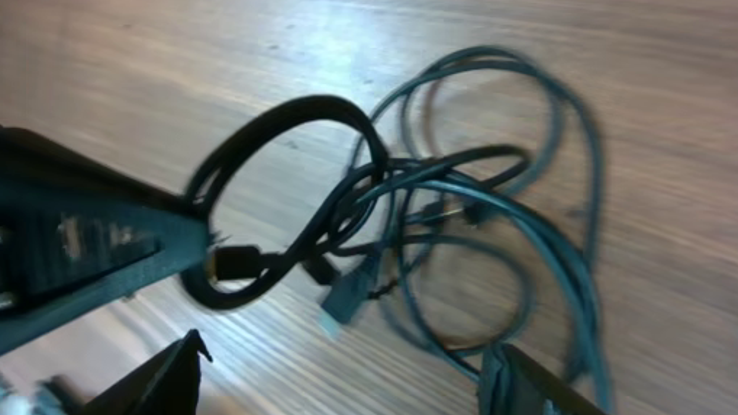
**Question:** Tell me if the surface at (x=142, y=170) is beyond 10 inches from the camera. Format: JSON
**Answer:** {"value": true}

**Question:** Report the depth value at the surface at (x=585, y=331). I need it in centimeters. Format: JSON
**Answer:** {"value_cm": 28.3}

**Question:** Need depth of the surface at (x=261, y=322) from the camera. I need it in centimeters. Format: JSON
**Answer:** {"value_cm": 38.9}

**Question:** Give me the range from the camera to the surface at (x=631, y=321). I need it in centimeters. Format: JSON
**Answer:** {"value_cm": 27.3}

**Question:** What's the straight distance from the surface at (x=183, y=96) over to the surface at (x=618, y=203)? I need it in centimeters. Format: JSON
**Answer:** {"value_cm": 37.0}

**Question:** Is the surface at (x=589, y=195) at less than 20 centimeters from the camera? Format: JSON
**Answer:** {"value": false}

